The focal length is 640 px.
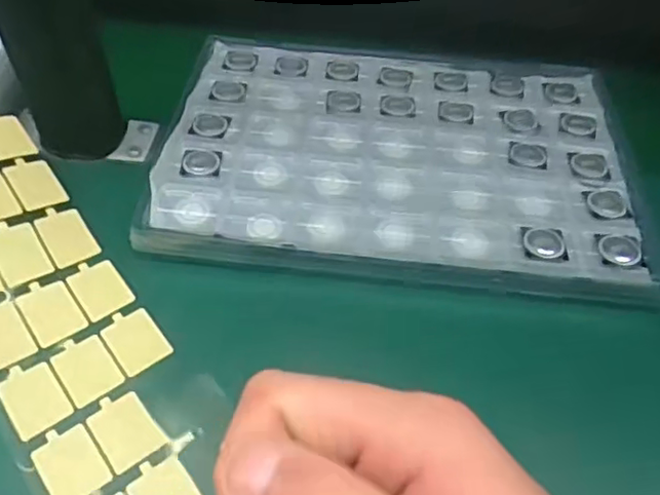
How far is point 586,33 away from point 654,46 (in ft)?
0.386

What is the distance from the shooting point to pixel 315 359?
0.388m

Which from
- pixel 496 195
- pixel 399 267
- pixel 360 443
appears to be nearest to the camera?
pixel 360 443

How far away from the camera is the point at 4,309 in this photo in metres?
0.343

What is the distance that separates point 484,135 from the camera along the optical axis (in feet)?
1.509

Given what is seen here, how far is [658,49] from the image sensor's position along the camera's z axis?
42.69 inches

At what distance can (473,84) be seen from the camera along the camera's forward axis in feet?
1.665

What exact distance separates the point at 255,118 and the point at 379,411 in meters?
0.346

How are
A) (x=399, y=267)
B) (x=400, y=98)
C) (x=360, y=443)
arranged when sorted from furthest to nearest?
(x=400, y=98) > (x=399, y=267) > (x=360, y=443)

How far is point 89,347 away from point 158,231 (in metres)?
0.076

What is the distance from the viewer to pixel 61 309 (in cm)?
35.4

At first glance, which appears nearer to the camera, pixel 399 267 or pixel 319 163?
pixel 399 267

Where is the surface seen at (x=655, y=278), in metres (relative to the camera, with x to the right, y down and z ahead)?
(0.189, 0.018, 0.377)

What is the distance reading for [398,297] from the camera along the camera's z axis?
14.95 inches

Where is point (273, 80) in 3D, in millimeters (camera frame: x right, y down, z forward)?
(-44, -129, 493)

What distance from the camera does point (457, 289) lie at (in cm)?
38.3

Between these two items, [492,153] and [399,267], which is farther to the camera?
[492,153]

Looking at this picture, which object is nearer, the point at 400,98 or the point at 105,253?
the point at 105,253

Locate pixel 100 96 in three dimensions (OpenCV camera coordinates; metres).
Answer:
(-0.151, -0.099, 0.414)

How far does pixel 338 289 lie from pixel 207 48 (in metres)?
0.245

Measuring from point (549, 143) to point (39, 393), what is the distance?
0.364 metres

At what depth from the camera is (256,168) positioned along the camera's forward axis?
0.418 meters

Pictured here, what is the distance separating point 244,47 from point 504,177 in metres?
0.237
